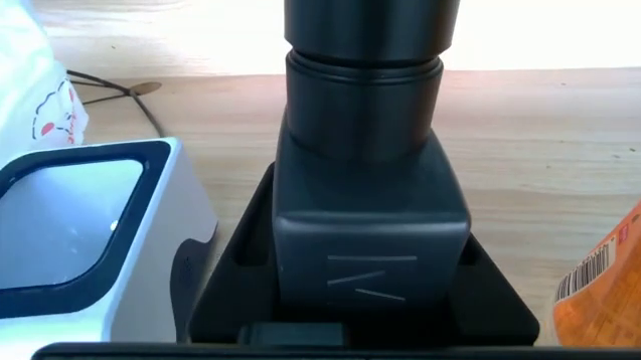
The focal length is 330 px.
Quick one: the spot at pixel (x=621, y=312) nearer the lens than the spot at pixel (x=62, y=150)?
yes
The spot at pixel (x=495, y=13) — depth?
approx. 328 mm
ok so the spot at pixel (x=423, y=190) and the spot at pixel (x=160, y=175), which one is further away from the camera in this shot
the spot at pixel (x=160, y=175)
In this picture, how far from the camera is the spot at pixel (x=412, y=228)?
approx. 61 mm
